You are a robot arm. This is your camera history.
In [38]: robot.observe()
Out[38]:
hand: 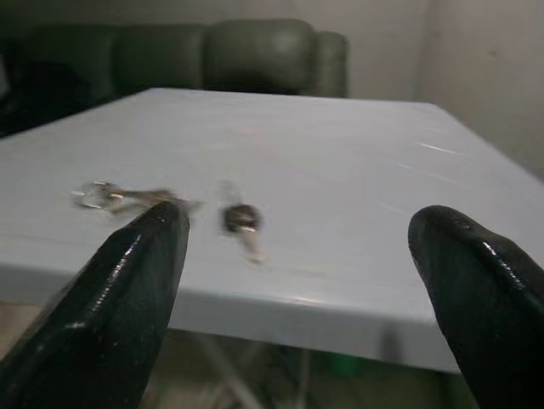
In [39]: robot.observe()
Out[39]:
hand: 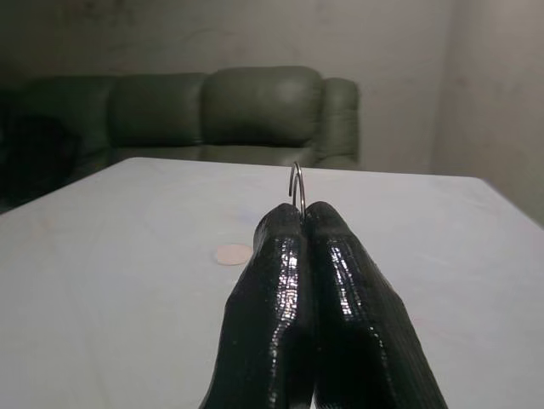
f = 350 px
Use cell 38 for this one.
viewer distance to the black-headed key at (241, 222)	30.9 cm
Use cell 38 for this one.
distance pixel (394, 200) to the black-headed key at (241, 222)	17.4 cm
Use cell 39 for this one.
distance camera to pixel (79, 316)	30.9 cm
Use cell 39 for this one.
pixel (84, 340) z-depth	28.1 cm
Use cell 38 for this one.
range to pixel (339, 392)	93.3 cm
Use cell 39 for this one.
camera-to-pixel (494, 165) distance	94.0 cm
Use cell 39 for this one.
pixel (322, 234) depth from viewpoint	7.6 cm
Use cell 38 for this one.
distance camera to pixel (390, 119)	82.0 cm
